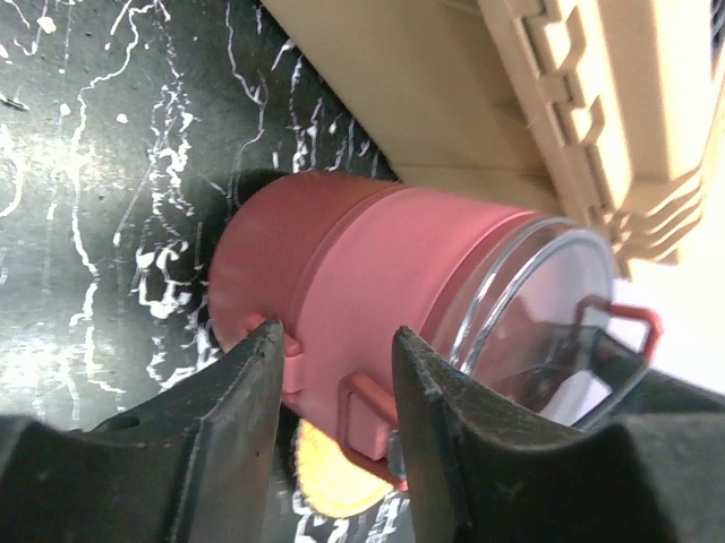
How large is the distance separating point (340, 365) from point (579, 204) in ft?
0.595

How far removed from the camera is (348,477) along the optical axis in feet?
1.351

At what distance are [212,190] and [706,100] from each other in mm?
264

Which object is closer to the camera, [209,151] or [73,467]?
[73,467]

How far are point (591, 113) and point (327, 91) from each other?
0.183 metres

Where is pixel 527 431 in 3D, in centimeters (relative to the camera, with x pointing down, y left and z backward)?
(2.3, -2.4, -7.2)

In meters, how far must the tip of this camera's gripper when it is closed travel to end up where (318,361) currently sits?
0.065

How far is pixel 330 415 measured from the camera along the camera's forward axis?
8.22 inches

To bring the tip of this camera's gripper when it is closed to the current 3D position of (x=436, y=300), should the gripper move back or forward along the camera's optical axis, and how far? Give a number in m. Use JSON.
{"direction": "forward", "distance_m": 0.039}

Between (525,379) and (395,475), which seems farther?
(525,379)

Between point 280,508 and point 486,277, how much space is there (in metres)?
0.284

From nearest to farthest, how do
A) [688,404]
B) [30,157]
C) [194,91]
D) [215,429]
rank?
[215,429] → [30,157] → [688,404] → [194,91]

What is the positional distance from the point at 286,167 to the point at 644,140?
0.209 meters

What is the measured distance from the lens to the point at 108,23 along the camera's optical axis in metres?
0.231

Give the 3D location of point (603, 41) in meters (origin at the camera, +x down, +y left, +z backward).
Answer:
(-0.097, -0.101, -0.209)

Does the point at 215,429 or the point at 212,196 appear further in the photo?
the point at 212,196

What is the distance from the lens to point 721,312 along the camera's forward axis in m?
0.573

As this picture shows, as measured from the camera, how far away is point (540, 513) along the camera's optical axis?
0.161 feet

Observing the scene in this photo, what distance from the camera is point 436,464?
0.273 ft

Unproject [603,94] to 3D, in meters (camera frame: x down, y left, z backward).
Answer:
(-0.081, -0.110, -0.227)

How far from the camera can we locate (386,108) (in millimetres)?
328

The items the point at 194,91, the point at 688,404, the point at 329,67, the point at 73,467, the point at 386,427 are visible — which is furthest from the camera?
the point at 329,67

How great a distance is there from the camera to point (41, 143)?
0.711ft

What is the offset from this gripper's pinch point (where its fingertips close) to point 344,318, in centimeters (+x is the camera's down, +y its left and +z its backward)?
(0.1, -0.1, -5.7)

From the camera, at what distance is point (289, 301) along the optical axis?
226 millimetres

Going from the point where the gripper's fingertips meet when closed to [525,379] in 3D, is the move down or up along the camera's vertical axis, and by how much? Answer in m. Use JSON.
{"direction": "down", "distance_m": 0.029}
